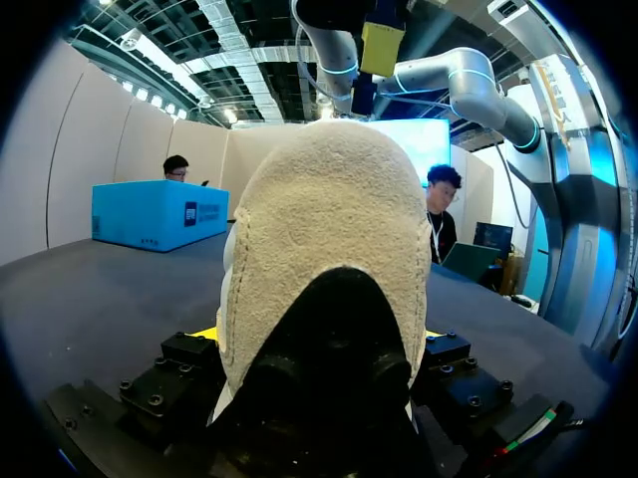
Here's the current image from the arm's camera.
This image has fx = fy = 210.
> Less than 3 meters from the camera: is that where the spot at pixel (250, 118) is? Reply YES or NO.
NO
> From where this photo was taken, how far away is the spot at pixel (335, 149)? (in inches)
around 2.8 inches
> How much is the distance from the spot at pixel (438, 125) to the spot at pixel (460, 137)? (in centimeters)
around 321.1 centimeters
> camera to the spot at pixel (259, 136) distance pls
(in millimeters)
around 2304 millimeters
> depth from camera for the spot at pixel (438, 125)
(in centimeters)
around 141.1 centimeters
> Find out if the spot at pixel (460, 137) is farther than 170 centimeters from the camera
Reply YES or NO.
YES
